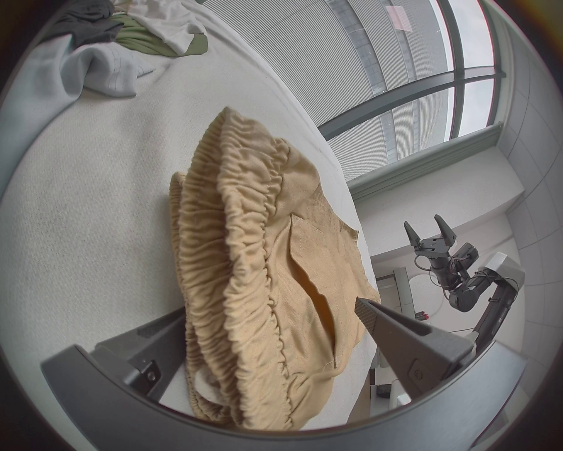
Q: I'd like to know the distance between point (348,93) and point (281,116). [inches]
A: It comes to 46.1 in.
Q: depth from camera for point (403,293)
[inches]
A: About 64.6 in.
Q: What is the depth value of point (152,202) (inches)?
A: 2.7 in.
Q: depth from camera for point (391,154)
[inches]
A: Depth: 52.7 in.
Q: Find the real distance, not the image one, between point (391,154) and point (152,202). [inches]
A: 76.8 in
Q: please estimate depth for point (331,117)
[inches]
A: Somewhere near 44.9 in.
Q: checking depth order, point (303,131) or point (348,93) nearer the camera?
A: Point (303,131) is nearer.
